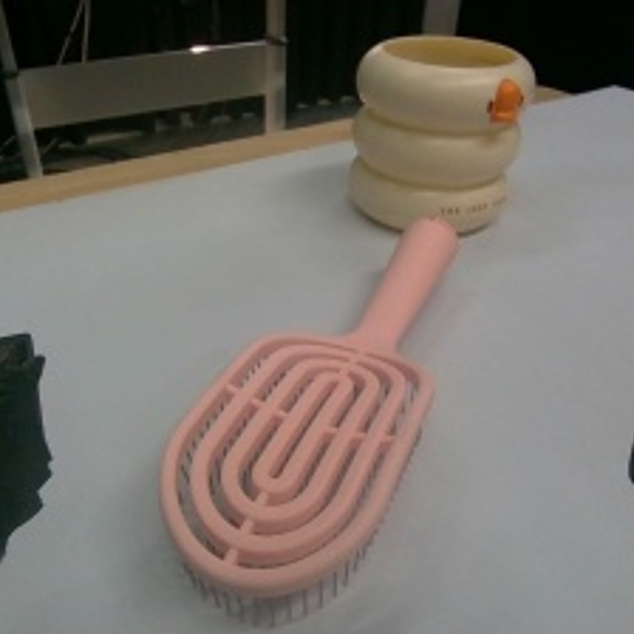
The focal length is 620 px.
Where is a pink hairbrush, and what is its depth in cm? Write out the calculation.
Pixel: (290, 445)
Edge pixels: (232, 365), (409, 453)
Apparent span = sqrt((409 - 232)^2 + (453 - 365)^2) = 198 px
Actual span: about 7.0 cm
Depth = focal length * actual span / apparent span = 620 * 7.0 / 198 = 21.9 cm
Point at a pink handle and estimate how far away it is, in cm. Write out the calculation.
Pixel: (428, 247)
Edge pixels: (385, 274), (425, 295)
Apparent span = sqrt((425 - 385)^2 + (295 - 274)^2) = 45 px
Actual span: about 2.1 cm
Depth = focal length * actual span / apparent span = 620 * 2.1 / 45 = 28.9 cm
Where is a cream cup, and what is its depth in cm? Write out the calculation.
Pixel: (448, 83)
Edge pixels: (358, 84), (533, 84)
Apparent span = 533 - 358 = 175 px
Actual span: about 9.7 cm
Depth = focal length * actual span / apparent span = 620 * 9.7 / 175 = 34.4 cm
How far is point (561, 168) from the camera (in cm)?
47.7
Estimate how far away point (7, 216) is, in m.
0.398
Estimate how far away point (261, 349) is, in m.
0.237
